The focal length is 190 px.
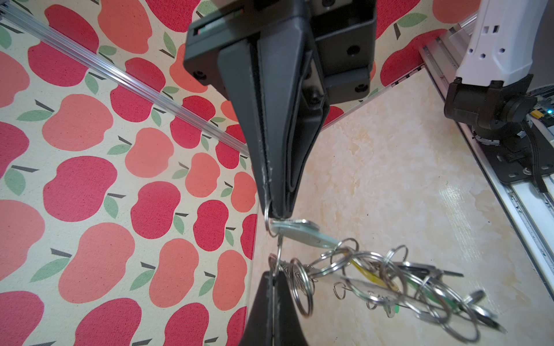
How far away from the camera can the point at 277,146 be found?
3.54 inches

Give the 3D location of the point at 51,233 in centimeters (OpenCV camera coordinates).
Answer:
(-56.3, 15.3, 49.5)

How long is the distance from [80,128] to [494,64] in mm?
958

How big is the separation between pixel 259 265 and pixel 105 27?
88.3cm

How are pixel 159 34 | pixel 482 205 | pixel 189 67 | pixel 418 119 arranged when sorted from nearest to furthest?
pixel 189 67 → pixel 482 205 → pixel 418 119 → pixel 159 34

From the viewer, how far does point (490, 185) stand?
1.142ft

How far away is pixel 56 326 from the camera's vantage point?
44.9 centimetres

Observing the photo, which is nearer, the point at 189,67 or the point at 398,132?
the point at 189,67

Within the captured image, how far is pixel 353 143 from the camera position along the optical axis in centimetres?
61.4

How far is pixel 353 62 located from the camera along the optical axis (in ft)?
0.369

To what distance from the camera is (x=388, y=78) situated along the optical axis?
0.633m

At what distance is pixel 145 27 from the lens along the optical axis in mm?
572

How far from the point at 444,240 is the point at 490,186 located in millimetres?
117

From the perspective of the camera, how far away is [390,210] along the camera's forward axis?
457mm

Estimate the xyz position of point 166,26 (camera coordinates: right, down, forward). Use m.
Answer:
(-0.308, -0.390, 0.562)

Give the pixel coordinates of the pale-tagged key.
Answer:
(302,235)

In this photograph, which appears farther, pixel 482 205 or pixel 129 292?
pixel 129 292

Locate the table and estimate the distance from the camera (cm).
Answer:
(389, 179), 48.5 cm

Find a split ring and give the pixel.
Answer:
(267, 225)

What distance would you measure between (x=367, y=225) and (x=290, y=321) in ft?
1.601
